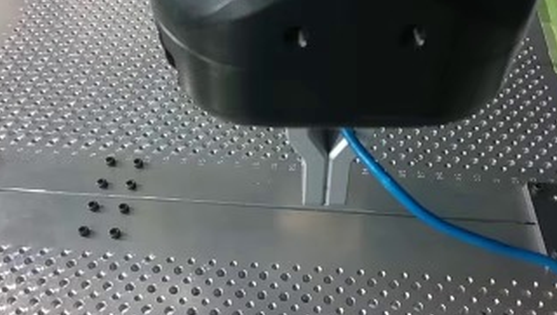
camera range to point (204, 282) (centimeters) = 48.4
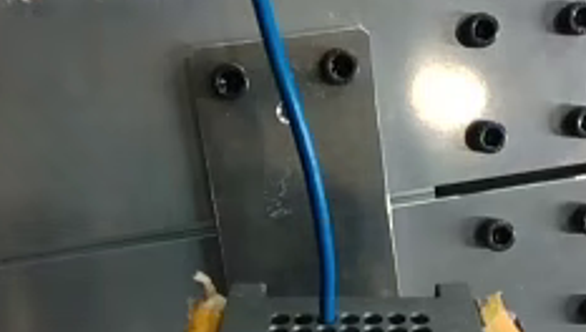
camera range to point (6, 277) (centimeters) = 21.3
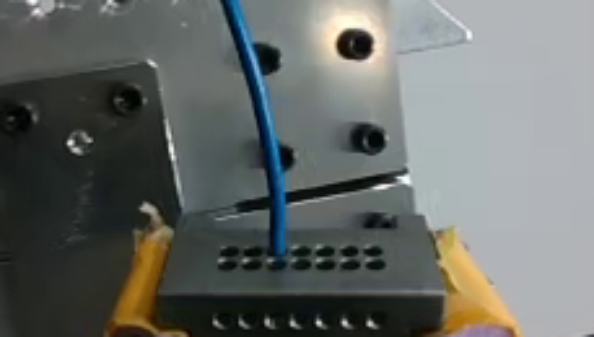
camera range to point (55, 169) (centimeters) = 22.4
